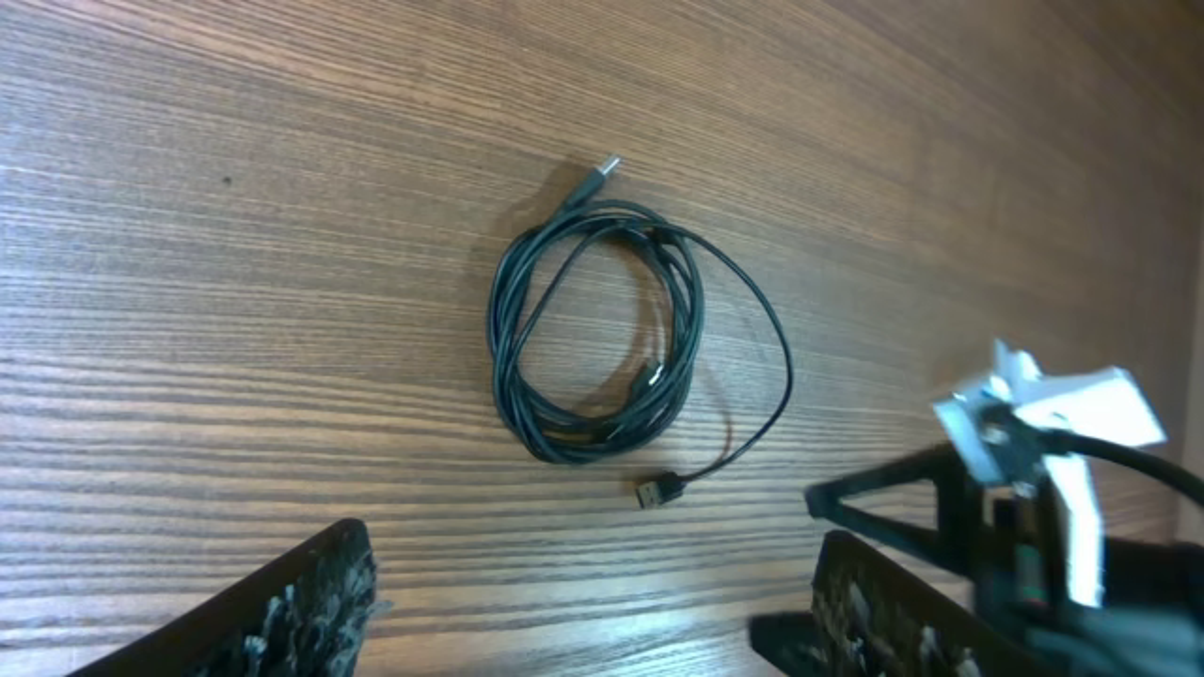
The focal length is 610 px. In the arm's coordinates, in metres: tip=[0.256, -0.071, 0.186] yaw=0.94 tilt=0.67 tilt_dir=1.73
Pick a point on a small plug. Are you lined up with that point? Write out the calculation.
Small plug: at (663, 489)
Where the gripper would land, going straight down: (381, 412)
Offset right in the image ~ 0.150 m
Offset up in the image ~ -0.050 m
Image right, in the arm's axes = (cos(yaw), sin(yaw)) = (cos(0.94), sin(0.94)) = (0.590, 0.808)
Image up, in the arm's axes = (-sin(yaw), cos(yaw)) = (-0.808, 0.590)
Move = offset right * image right + offset up * image up = 0.150 * (0.590, 0.808) + (-0.050) * (-0.808, 0.590) = (0.129, 0.092) m
Goal = tip + move = (0.256, -0.071) + (0.129, 0.092) = (0.385, 0.021) m
Length of the move = sqrt(0.129**2 + 0.092**2) = 0.158 m
Lined up (within 0.02 m)? 0.158 >= 0.02, so no
